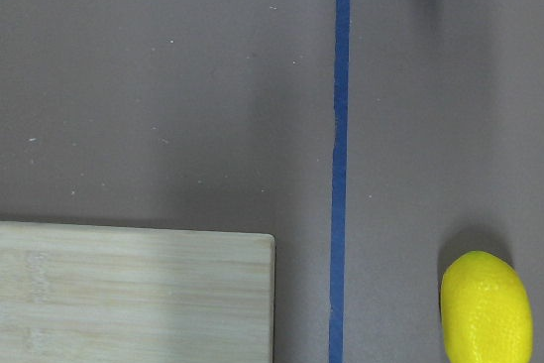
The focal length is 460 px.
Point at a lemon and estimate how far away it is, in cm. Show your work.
Location: (486, 306)
Opposite edges: (441, 313), (530, 313)
Span in pixels = 530 - 441 = 89 px
Actual span ≈ 5.3 cm
Depth = focal length × actual span / span in pixels = 460 × 5.3 / 89 = 27.4 cm
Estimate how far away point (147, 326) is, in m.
0.324
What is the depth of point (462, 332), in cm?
27.7
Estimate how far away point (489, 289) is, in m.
0.275
